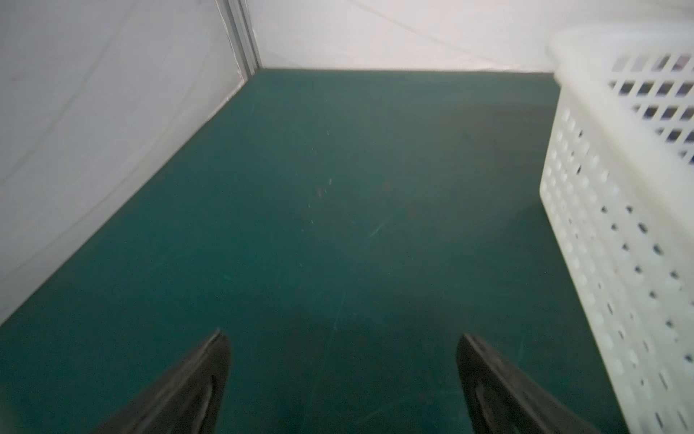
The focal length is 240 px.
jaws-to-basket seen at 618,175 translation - Right 11 cm, up 6 cm, forward 3 cm
